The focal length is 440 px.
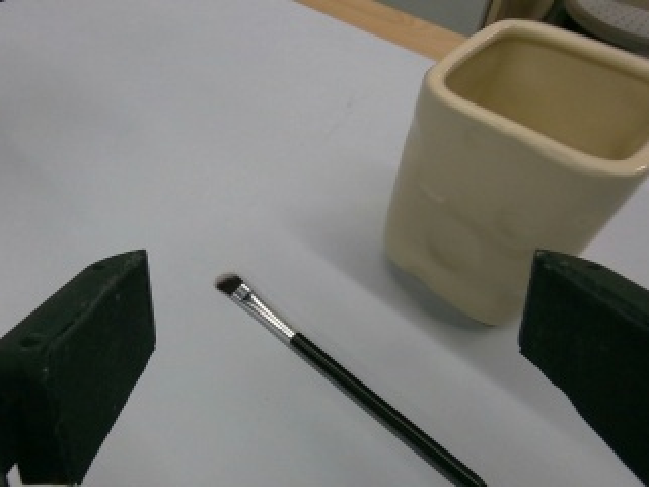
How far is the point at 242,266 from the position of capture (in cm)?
23.5

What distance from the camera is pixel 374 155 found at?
0.30 meters

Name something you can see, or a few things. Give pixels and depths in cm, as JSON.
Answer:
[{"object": "makeup brush", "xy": [345, 384], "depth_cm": 19.9}, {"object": "cream ceramic cup", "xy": [518, 161], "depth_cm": 15.1}]

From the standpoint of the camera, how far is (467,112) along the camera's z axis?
0.15 metres

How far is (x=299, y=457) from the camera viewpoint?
18.0cm

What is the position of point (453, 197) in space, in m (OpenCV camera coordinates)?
(0.051, -0.018, 0.178)

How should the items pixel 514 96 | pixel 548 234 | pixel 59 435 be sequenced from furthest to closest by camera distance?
pixel 514 96
pixel 548 234
pixel 59 435

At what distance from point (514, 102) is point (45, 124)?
301 millimetres

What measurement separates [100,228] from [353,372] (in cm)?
16.3

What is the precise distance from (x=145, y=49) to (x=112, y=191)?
0.556 feet

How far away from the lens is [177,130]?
0.991 ft

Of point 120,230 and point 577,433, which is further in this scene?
point 120,230

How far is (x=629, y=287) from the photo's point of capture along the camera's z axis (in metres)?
0.08

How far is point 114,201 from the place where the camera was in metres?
0.26

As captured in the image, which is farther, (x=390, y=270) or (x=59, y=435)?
(x=390, y=270)

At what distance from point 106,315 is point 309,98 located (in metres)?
0.29

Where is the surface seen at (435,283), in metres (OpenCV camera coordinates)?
(0.053, 0.019, 0.219)

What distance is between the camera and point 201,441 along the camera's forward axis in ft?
0.59
